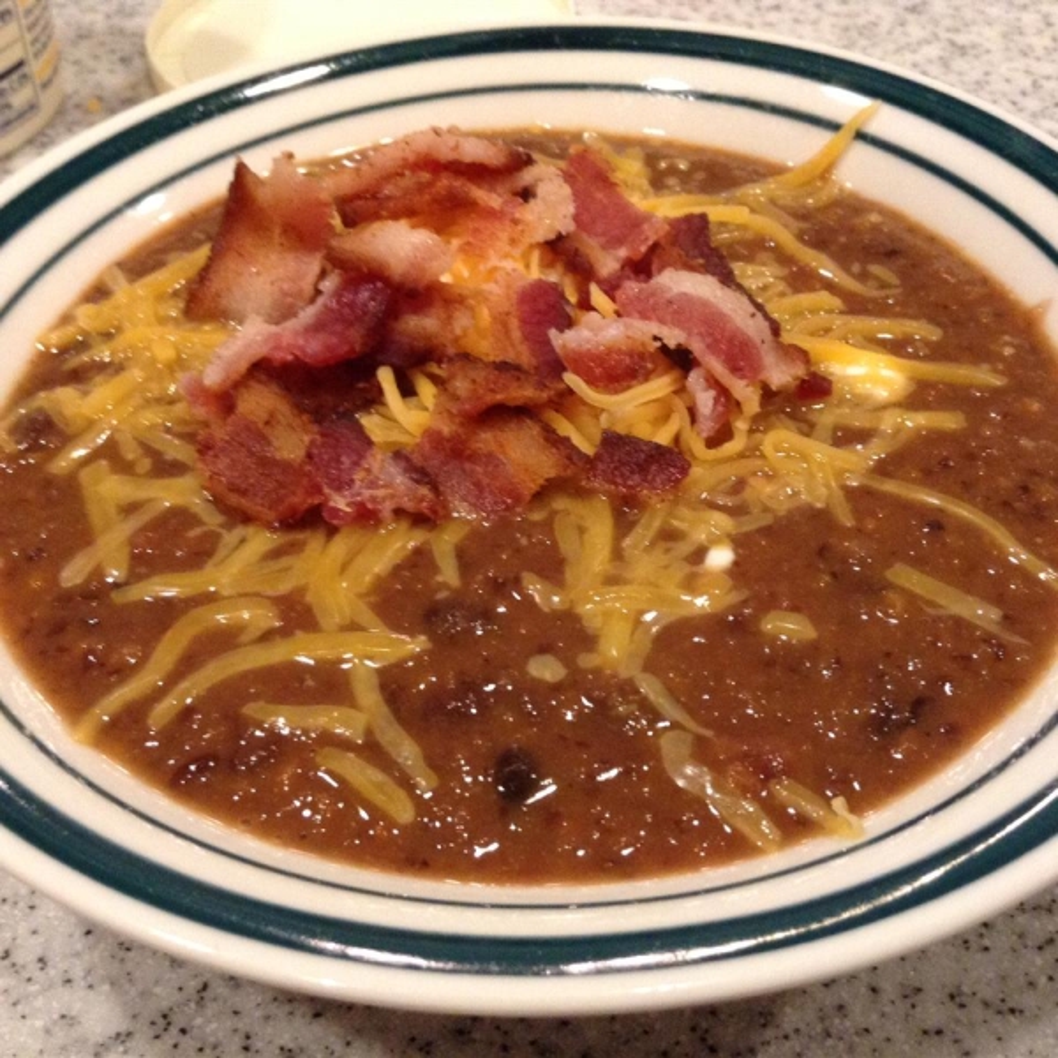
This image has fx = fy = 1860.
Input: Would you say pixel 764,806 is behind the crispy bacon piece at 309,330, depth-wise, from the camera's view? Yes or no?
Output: No.
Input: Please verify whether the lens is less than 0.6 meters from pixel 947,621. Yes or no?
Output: Yes.
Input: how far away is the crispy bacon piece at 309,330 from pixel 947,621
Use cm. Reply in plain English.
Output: From pixel 947,621 to the crispy bacon piece at 309,330 it is 12.7 centimeters.
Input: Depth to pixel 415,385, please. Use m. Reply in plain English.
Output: The camera sees pixel 415,385 at a depth of 0.353 meters.
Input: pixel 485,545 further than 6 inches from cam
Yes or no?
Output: Yes.
